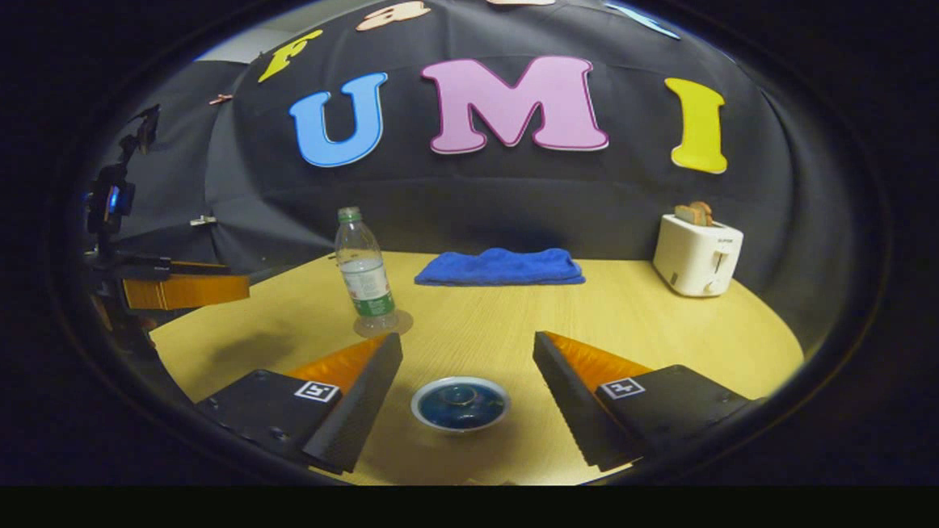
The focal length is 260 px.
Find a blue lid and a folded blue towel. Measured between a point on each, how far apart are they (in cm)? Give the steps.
Blue lid: at (461, 397), depth ≈ 19.7 cm
Folded blue towel: at (501, 266), depth ≈ 52.1 cm
Offset across the image ≈ 13.3 cm
Depth offset = 52.1 − 19.7 = 32.4 cm
Distance = √(offset across the image² + depth offset²) = √(13.3² + 32.4²) = 35.0 cm
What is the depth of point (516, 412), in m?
0.199
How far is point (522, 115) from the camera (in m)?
0.452
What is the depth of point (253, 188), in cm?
61.3
